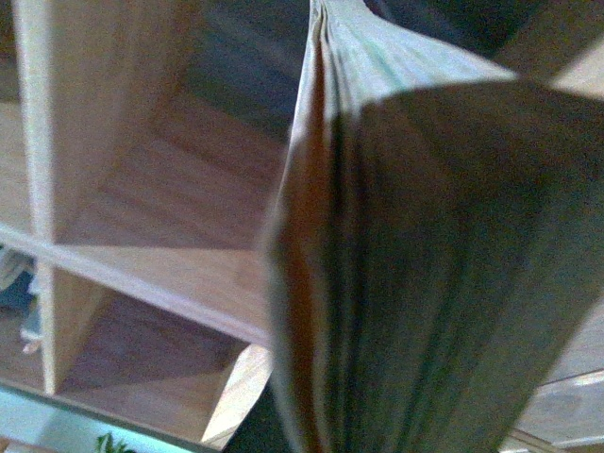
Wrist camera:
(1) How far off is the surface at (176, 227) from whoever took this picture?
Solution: About 0.402 m.
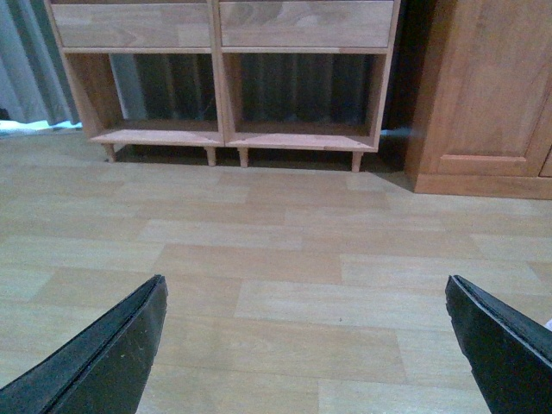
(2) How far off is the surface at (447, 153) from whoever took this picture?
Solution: About 1.165 m.
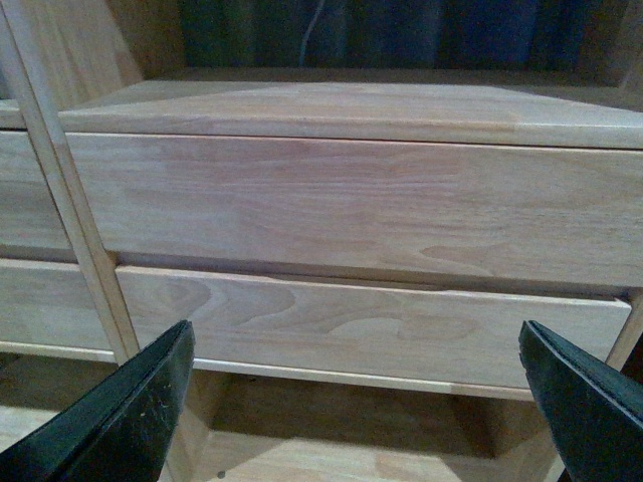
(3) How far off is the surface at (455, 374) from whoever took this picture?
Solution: About 0.471 m.
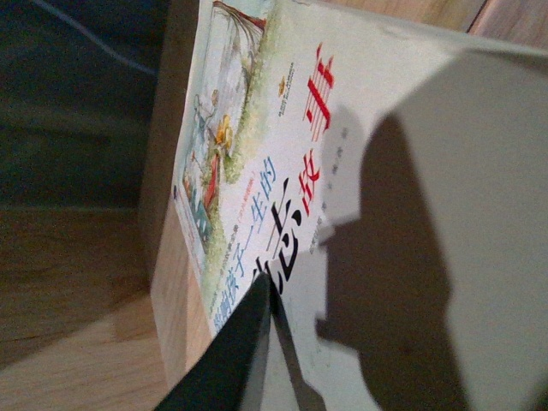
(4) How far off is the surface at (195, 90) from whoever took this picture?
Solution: About 0.206 m.
